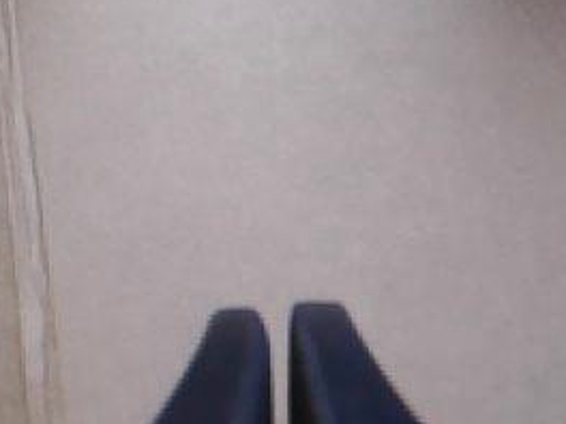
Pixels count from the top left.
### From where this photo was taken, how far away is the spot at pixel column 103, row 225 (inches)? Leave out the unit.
11.4

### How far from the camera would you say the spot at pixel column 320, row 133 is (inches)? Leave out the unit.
12.6

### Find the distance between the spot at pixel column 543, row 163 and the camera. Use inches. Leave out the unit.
12.5

